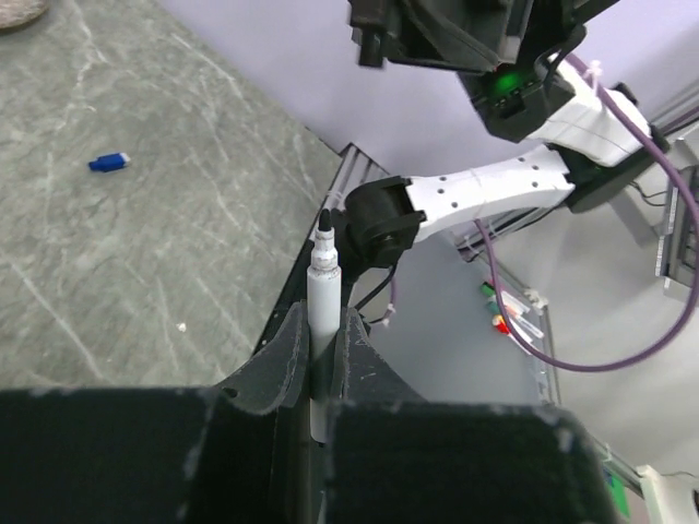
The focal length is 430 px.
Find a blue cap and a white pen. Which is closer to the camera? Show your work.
Blue cap: at (108, 163), depth ≈ 42.4 cm
White pen: at (323, 289), depth ≈ 11.3 cm
Comparison: 11.3 < 42.4
Closer to the camera: white pen
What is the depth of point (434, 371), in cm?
59.5
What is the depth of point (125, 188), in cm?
43.4
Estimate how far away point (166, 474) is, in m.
0.030
